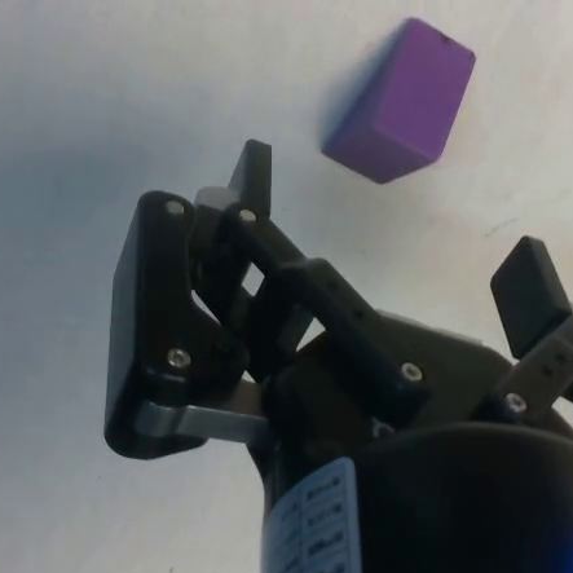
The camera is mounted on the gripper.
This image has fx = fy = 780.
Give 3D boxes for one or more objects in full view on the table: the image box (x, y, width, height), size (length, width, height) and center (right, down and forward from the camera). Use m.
purple block: [323, 18, 152, 166], [0.056, 0.029, 0.031], [0.039, -0.060, 0.281] m

